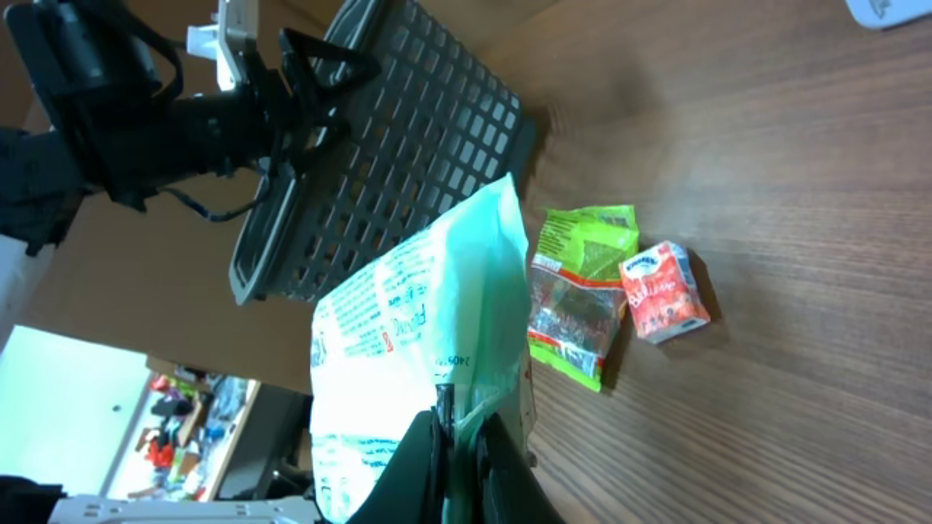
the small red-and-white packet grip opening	5.3 centimetres
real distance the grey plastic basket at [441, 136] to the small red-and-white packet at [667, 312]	33.9 centimetres
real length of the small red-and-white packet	7.6 centimetres
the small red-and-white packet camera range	36.8 centimetres
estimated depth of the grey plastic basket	57.7 centimetres
